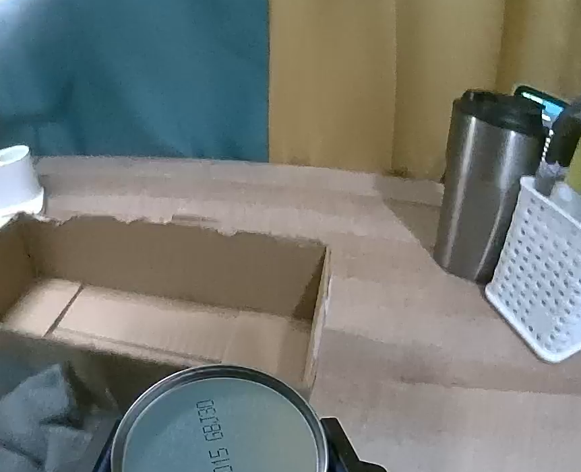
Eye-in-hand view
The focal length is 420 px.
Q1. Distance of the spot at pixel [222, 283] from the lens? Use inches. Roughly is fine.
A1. ~12 inches

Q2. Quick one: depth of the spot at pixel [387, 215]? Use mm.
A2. ~464 millimetres

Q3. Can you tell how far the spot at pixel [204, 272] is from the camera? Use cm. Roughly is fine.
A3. ~30 centimetres

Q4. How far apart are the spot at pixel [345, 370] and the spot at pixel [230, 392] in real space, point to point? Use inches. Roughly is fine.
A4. ~7 inches

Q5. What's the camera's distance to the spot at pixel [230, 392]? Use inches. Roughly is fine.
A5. ~4 inches

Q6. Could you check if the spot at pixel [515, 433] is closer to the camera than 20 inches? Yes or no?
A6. yes

